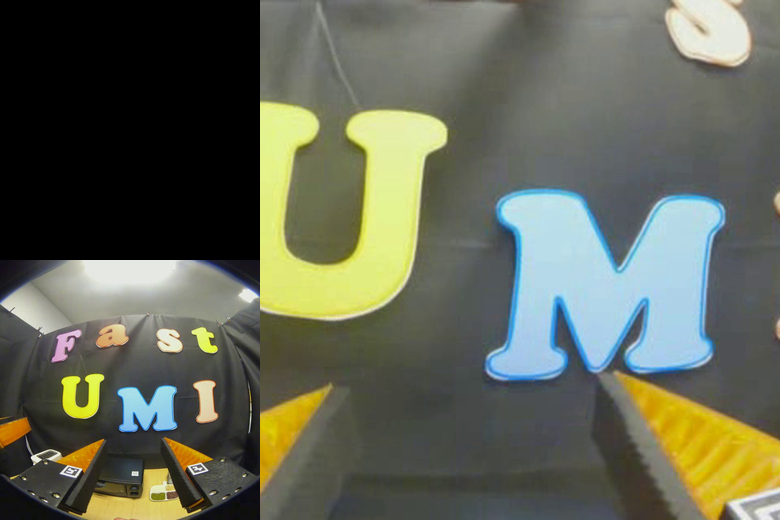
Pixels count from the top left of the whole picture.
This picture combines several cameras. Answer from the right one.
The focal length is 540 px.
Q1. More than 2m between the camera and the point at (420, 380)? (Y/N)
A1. N

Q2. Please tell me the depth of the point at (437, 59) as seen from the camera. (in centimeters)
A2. 73.8cm

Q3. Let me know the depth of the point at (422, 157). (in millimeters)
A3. 725mm

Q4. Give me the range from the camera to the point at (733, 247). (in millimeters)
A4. 822mm

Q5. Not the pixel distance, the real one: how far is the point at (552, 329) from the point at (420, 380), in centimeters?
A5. 20.1cm

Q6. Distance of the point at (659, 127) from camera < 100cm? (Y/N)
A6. Y

